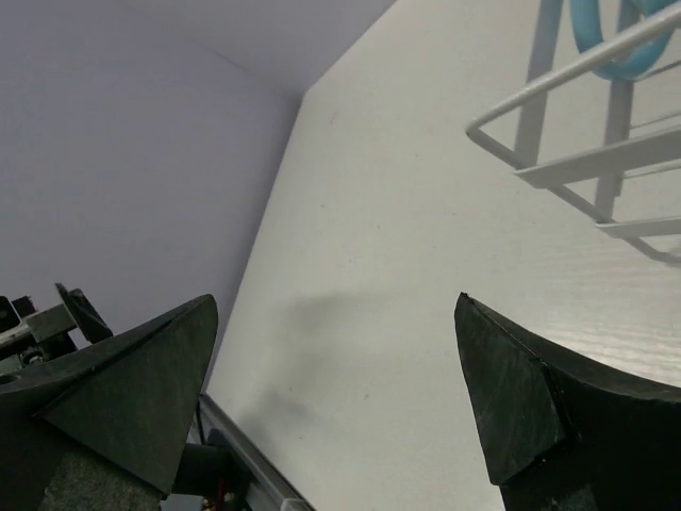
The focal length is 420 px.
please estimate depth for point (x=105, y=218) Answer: 80.7 cm
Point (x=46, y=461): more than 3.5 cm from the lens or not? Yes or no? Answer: Yes
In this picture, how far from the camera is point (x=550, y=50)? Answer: 16.9 cm
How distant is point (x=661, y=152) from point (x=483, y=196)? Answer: 20.6 cm
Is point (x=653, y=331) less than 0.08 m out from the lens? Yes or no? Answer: No
